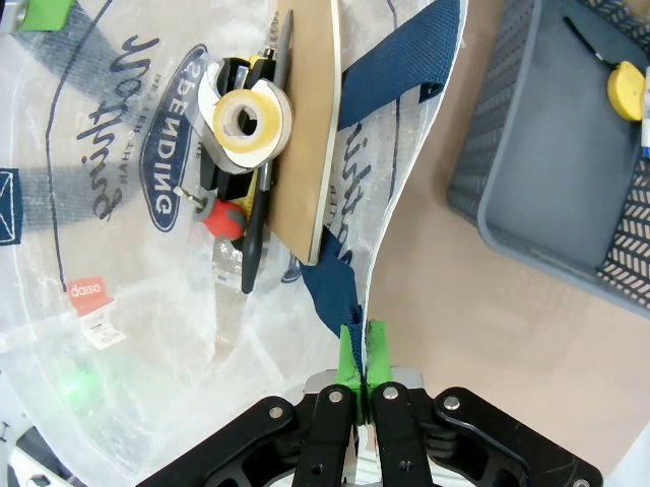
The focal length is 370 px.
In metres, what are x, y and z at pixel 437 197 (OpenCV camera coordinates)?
(0.109, -0.052, 0.347)

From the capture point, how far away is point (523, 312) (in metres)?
0.37

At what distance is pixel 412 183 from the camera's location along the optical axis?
0.34 metres

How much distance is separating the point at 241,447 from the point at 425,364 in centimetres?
33.8

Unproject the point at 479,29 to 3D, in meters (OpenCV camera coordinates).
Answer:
(0.156, -0.224, 0.303)

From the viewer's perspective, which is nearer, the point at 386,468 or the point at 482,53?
the point at 386,468

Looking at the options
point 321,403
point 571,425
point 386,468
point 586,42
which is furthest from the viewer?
point 571,425

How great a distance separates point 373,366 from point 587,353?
42.8cm

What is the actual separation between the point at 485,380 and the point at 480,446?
355 millimetres

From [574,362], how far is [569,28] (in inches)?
15.75

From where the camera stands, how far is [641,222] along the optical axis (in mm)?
271

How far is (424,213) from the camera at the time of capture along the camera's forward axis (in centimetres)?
35.1

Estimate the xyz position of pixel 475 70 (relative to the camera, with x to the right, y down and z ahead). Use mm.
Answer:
(149, -180, 315)

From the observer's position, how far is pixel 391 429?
8.4cm

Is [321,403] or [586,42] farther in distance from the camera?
[586,42]

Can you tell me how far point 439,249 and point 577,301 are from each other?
19.7cm

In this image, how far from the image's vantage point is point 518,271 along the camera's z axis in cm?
35.9

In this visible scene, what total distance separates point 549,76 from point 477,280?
0.759 feet

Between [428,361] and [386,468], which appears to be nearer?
[386,468]

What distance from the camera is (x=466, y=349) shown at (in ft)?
1.25

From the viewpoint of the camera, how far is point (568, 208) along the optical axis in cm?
32.2

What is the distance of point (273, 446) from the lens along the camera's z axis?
8.9 cm

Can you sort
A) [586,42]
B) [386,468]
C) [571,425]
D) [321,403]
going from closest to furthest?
[386,468]
[321,403]
[586,42]
[571,425]
